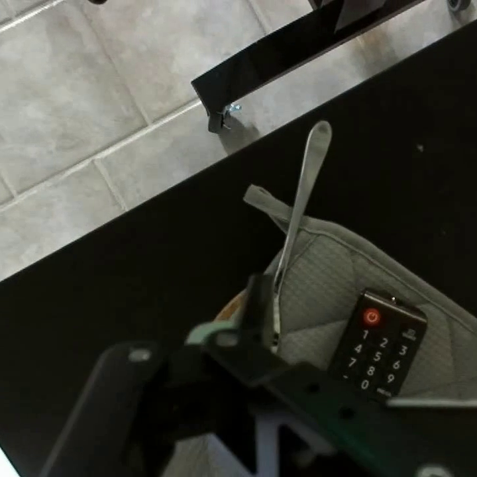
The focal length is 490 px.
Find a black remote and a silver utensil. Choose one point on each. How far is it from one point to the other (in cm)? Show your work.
Black remote: pixel (387, 325), depth ≈ 27.0 cm
Silver utensil: pixel (319, 138), depth ≈ 29.6 cm
Difference across the image ≈ 11.6 cm
Depth difference = 29.6 - 27.0 = 2.6 cm
Distance = sqrt(difference across the image^2 + depth difference^2) = sqrt(11.6^2 + 2.6^2) = 11.9 cm
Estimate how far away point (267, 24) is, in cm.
99.9
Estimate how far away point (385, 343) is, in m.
0.270
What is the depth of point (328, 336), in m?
0.290
